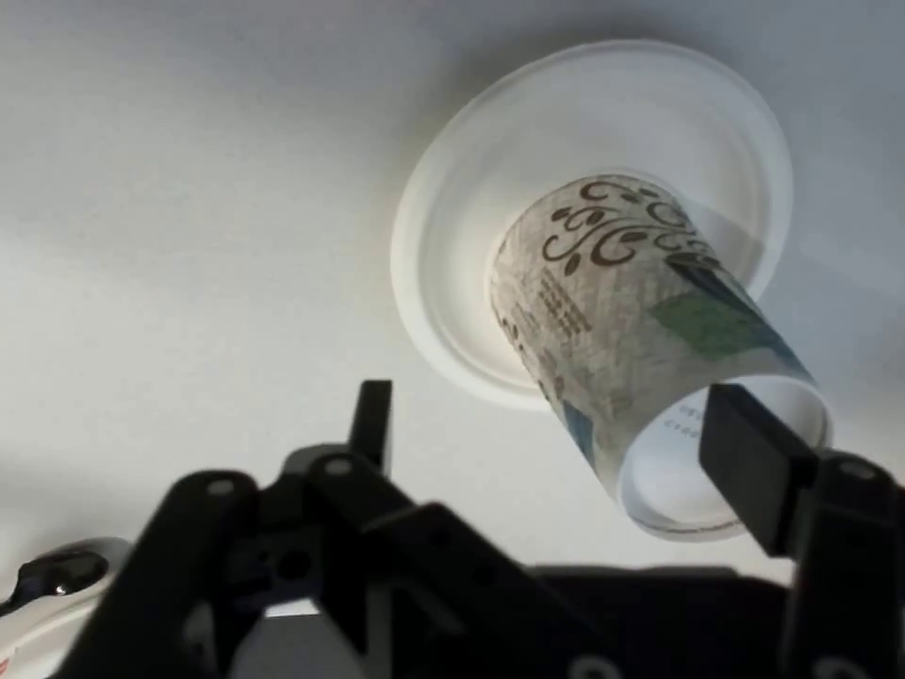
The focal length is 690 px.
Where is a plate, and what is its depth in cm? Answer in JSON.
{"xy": [622, 123], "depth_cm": 24.3}
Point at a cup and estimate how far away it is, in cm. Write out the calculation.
Pixel: (641, 330)
Endpoints: (562, 423), (742, 286)
Apparent size = sqrt((742 - 562)^2 + (423 - 286)^2) = 226 px
Actual size ≈ 6.6 cm
Distance from the camera = focal length * actual size / apparent size = 690 * 6.6 / 226 = 20.2 cm
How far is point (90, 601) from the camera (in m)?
0.341
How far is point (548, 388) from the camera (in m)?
0.226
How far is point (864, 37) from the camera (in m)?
0.238
